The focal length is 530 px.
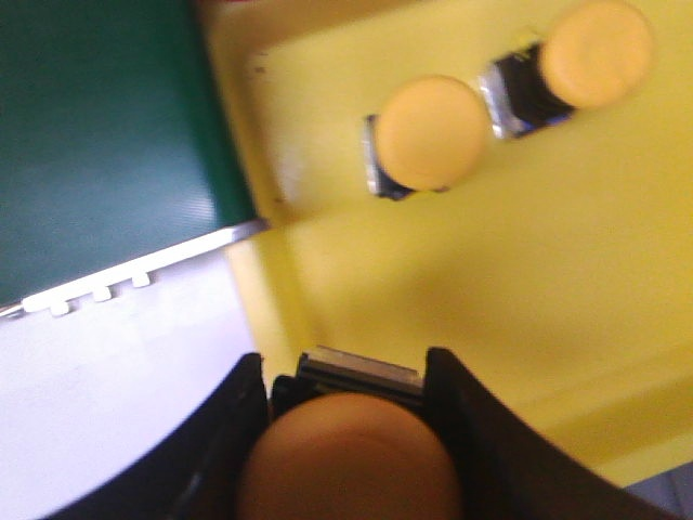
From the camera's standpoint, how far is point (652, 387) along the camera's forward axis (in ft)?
0.856

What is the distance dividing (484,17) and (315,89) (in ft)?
0.280

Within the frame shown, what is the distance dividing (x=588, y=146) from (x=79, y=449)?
0.914 feet

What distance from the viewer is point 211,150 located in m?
0.183

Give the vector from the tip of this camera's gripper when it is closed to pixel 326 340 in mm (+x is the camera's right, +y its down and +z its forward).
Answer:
(-11, 13, 138)

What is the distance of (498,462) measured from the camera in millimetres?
73

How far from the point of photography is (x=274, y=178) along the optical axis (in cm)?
24.8

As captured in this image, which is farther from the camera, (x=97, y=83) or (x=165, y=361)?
(x=165, y=361)

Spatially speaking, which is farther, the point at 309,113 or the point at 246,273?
the point at 309,113

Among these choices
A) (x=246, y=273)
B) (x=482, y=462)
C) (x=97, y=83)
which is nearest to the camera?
(x=482, y=462)

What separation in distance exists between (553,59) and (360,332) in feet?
0.466

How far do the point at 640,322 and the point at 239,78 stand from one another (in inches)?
8.74

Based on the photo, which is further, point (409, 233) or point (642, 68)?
point (409, 233)

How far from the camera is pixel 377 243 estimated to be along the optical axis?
253 mm

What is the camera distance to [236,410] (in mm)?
88

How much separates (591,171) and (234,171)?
0.172m

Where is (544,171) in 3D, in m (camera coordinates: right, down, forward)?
(0.096, -0.036, 0.256)

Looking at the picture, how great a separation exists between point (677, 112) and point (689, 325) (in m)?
0.103

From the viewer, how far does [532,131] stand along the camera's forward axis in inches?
9.39

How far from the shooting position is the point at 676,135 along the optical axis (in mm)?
258

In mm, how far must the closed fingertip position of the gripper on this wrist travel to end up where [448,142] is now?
94

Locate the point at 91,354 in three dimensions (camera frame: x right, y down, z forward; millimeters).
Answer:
(-117, 50, 250)

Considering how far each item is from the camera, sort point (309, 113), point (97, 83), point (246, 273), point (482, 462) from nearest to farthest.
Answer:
point (482, 462) → point (97, 83) → point (246, 273) → point (309, 113)

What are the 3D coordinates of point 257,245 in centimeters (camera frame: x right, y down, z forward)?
(-3.6, -0.1, 22.2)

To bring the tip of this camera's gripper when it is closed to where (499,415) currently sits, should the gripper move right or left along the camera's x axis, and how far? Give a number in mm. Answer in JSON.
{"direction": "right", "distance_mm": 22}

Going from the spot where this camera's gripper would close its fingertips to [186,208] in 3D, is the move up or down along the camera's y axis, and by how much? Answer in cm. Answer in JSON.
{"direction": "up", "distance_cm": 4.5}

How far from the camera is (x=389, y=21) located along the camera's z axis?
248mm
